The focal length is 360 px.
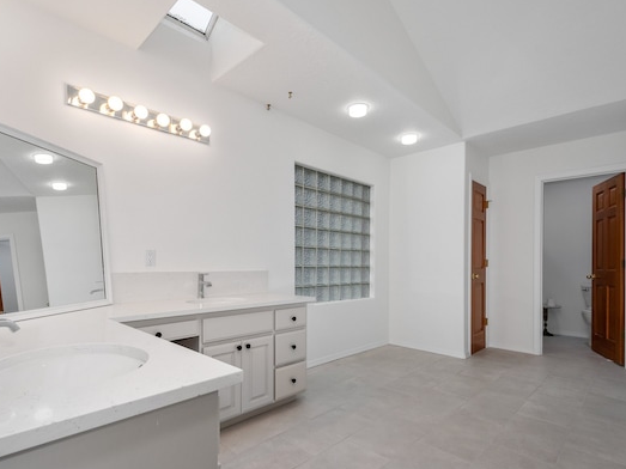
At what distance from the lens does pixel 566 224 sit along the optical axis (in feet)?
18.5

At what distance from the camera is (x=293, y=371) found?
8.27 feet

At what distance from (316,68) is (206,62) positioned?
84 centimetres

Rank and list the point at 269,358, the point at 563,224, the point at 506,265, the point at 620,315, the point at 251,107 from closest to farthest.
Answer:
the point at 269,358 → the point at 251,107 → the point at 620,315 → the point at 506,265 → the point at 563,224

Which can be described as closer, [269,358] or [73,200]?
[73,200]

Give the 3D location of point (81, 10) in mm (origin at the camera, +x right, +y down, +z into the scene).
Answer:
(-1262, -1225, 1857)

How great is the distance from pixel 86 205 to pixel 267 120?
1.70 metres

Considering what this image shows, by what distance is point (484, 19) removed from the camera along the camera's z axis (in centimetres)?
292

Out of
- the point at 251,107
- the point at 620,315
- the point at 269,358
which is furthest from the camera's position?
the point at 620,315

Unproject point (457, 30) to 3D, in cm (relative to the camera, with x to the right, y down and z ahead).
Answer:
(118, -168, 302)

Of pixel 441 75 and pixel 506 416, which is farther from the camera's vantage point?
pixel 441 75

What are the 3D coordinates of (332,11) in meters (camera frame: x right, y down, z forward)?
(0.11, -1.37, 2.20)

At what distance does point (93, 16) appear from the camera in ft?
6.26

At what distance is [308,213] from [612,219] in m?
3.21

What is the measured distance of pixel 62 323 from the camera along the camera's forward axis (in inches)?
54.5

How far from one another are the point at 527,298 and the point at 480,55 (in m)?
2.75

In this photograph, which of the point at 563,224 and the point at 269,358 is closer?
the point at 269,358

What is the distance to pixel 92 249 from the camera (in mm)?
1908

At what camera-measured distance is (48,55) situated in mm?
1838

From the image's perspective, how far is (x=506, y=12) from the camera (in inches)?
113

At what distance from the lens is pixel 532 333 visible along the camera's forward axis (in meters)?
4.27

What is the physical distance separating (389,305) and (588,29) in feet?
10.4

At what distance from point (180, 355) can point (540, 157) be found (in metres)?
4.63
